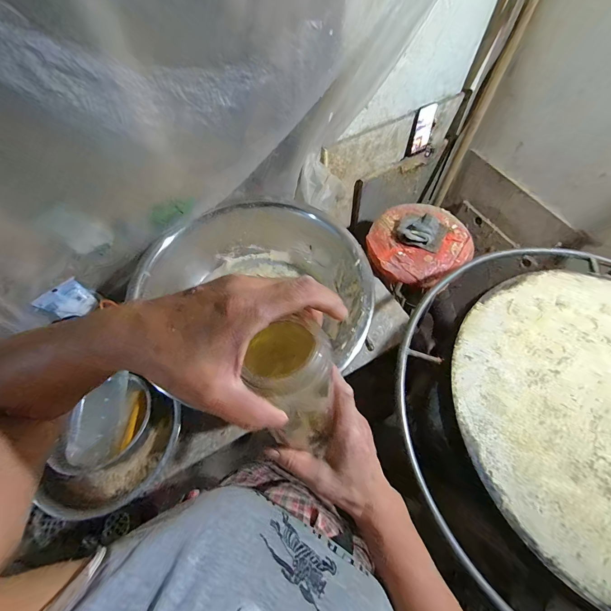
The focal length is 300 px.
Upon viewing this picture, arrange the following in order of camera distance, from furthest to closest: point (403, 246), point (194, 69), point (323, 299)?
point (403, 246)
point (194, 69)
point (323, 299)

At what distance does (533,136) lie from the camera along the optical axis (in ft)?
3.177

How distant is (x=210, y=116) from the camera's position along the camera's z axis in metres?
0.663

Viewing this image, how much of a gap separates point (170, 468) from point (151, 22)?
2.929 ft

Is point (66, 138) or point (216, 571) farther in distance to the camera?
point (66, 138)

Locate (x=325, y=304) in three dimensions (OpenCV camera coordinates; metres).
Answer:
(0.013, -0.001, 0.193)

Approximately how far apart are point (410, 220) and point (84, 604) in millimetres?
997

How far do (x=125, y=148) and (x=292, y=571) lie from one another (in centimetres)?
80.4

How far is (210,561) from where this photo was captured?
22.9 centimetres

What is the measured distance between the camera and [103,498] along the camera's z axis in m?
0.664

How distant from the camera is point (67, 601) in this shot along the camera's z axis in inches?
7.13

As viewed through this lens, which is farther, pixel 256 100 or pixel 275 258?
pixel 275 258

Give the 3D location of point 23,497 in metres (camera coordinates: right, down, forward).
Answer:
(-0.213, 0.145, 0.229)

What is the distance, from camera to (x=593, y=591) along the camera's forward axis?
1.464 ft

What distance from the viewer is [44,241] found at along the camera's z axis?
2.570 ft

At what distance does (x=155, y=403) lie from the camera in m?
0.743

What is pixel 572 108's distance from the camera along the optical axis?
85.8cm

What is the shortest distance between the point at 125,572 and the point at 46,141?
0.774m

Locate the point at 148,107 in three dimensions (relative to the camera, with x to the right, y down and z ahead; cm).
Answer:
(-31.6, -39.7, 60.9)

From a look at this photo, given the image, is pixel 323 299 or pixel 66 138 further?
pixel 66 138

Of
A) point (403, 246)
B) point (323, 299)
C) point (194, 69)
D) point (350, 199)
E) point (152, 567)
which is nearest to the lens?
point (323, 299)

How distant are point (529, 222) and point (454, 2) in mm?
701

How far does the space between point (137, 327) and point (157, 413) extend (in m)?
0.665
